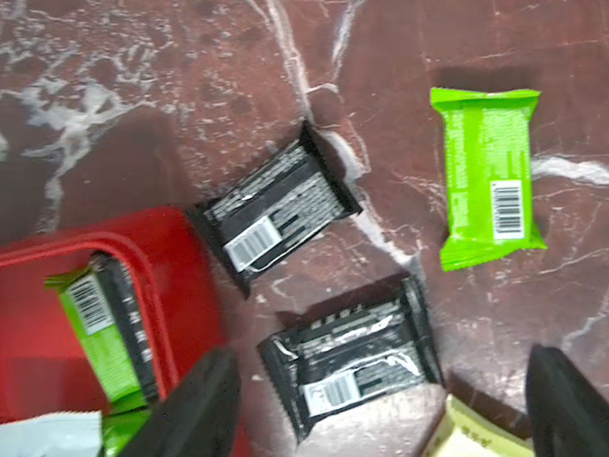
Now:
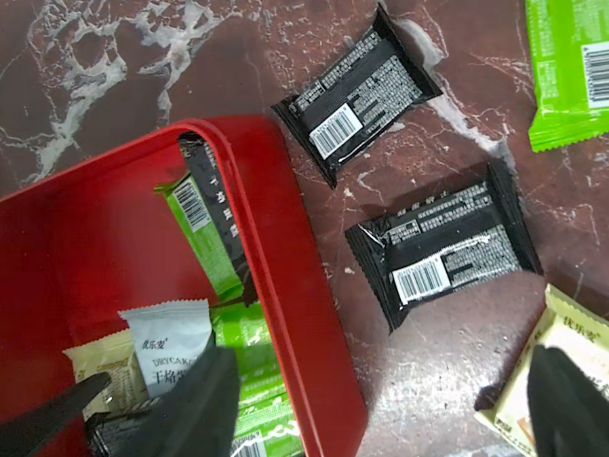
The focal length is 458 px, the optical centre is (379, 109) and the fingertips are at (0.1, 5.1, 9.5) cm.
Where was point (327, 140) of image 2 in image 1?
[244, 251]
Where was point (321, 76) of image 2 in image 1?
[241, 184]
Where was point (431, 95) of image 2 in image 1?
[352, 210]
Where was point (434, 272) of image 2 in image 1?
[345, 386]
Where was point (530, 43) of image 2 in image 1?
[446, 172]
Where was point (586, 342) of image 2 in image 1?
[480, 448]
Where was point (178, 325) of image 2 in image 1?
[59, 439]
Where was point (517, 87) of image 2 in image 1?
[432, 206]
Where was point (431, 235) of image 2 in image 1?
[344, 350]
